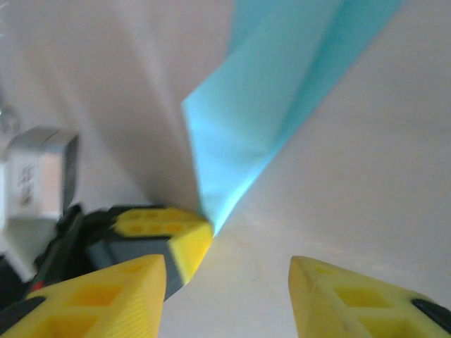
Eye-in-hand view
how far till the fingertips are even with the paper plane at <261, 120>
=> ~8.3 centimeters
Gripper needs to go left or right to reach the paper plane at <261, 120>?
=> right
